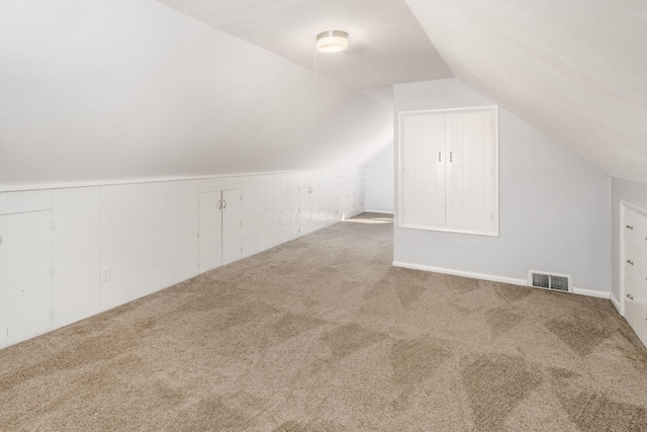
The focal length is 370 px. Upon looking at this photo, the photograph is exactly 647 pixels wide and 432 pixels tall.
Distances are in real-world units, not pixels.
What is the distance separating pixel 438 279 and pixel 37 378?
11.8 ft

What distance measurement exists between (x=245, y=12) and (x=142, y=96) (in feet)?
3.18

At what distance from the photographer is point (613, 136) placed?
6.28ft

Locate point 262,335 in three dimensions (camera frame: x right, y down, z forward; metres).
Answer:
(-0.47, 0.91, 2.80)

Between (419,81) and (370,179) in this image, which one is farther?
(370,179)

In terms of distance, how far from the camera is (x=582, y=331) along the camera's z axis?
2.83 m

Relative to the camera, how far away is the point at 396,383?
84.9 inches

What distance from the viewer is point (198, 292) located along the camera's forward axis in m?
3.77

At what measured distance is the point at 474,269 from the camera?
420 cm

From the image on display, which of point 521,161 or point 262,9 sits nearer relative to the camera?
point 262,9

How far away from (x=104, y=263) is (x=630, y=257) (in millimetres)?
4410

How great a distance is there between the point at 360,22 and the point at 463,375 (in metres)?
2.46

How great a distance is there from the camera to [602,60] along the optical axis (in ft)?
3.59

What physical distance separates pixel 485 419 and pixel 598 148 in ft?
6.32

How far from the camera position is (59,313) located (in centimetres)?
298

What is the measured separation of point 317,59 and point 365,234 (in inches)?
152

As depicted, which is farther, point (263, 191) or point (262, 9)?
point (263, 191)

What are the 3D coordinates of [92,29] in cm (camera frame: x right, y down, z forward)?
(-130, -105, 207)

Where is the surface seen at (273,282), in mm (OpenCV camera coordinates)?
(-555, 740, 4082)

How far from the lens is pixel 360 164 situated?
8875mm

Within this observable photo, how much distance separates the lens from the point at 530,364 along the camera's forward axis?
2.35 meters

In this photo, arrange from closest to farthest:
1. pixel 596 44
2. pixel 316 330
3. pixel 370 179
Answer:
pixel 596 44
pixel 316 330
pixel 370 179

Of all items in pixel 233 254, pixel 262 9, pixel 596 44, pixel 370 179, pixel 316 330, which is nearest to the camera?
pixel 596 44
